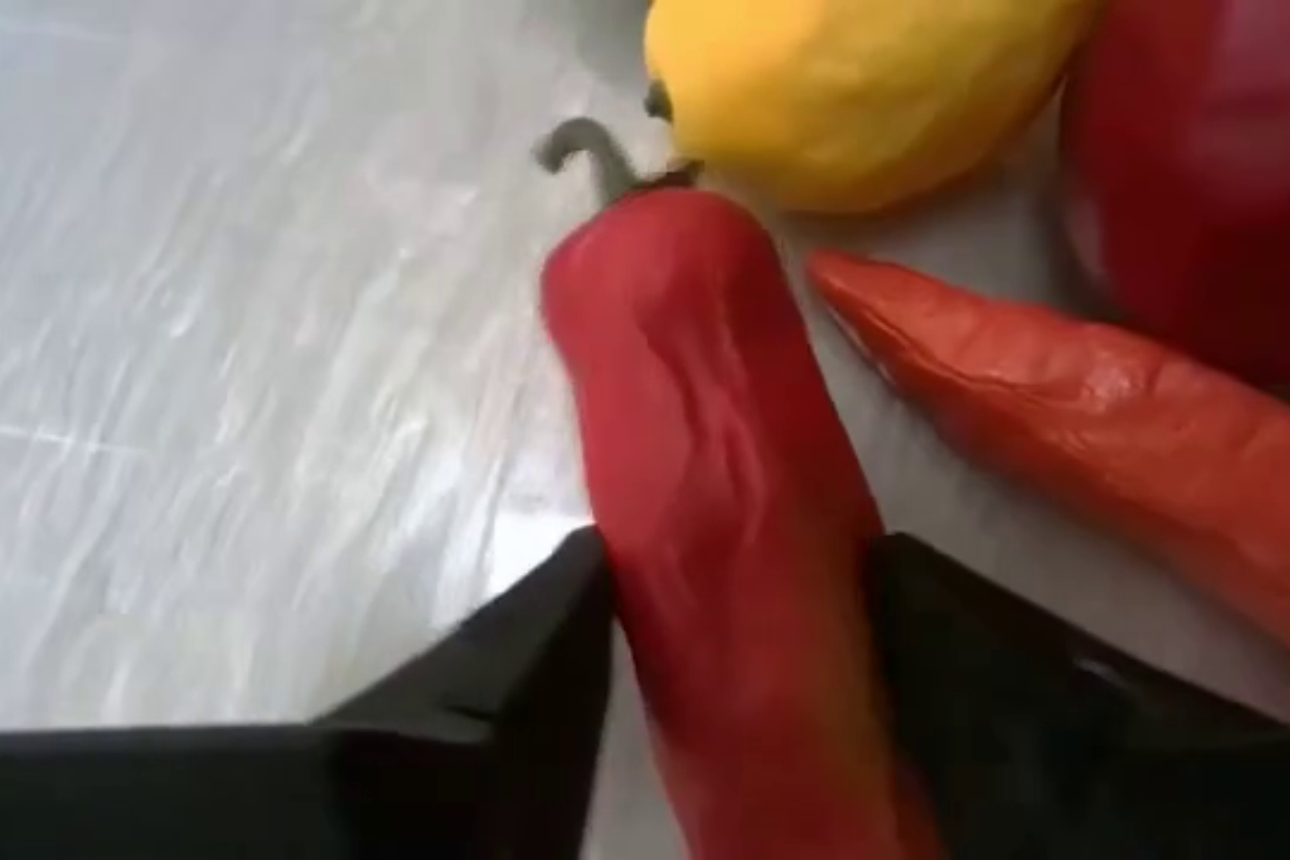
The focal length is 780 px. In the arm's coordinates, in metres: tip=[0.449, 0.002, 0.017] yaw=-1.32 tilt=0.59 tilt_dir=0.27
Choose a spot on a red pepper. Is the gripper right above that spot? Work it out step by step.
Red pepper: at (732, 502)
Spot straight below the gripper: (745, 572)
Offset right in the image ≈ -0.003 m
Offset up in the image ≈ 0.007 m
Image right, in the arm's axes = (cos(yaw), sin(yaw)) = (cos(-1.32), sin(-1.32)) = (0.248, -0.969)
Image up, in the arm's axes = (-sin(yaw), cos(yaw)) = (0.969, 0.248)
Move = offset right * image right + offset up * image up = -0.003 * (0.248, -0.969) + 0.007 * (0.969, 0.248) = (0.006, 0.005) m
Target = tip + move = (0.449, 0.002) + (0.006, 0.005) = (0.455, 0.007) m
Distance to move = sqrt(0.006^2 + 0.005^2) = 0.008 m
Lined up (within 0.02 m)? 0.008 < 0.02, so yes
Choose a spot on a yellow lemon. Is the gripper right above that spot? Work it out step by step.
Yellow lemon: at (844, 99)
Spot straight below the gripper: (745, 572)
Offset right in the image ≈ 0.012 m
Offset up in the image ≈ 0.059 m
Image right, in the arm's axes = (cos(yaw), sin(yaw)) = (cos(-1.32), sin(-1.32)) = (0.248, -0.969)
Image up, in the arm's axes = (-sin(yaw), cos(yaw)) = (0.969, 0.248)
Move = offset right * image right + offset up * image up = 0.012 * (0.248, -0.969) + 0.059 * (0.969, 0.248) = (0.060, 0.003) m
Target = tip + move = (0.449, 0.002) + (0.060, 0.003) = (0.509, 0.005) m
Distance to move = sqrt(0.060^2 + 0.003^2) = 0.060 m
Lined up (within 0.02 m)? 0.060 >= 0.02, so no
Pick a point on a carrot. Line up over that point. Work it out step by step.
Carrot: at (1274, 510)
Spot straight below the gripper: (745, 572)
Offset right in the image ≈ 0.069 m
Offset up in the image ≈ 0.007 m
Image right, in the arm's axes = (cos(yaw), sin(yaw)) = (cos(-1.32), sin(-1.32)) = (0.248, -0.969)
Image up, in the arm's axes = (-sin(yaw), cos(yaw)) = (0.969, 0.248)
Move = offset right * image right + offset up * image up = 0.069 * (0.248, -0.969) + 0.007 * (0.969, 0.248) = (0.024, -0.065) m
Target = tip + move = (0.449, 0.002) + (0.024, -0.065) = (0.473, -0.063) m
Distance to move = sqrt(0.024^2 + (-0.065)^2) = 0.069 m
Lined up already (within 0.02 m)? 0.069 >= 0.02, so no
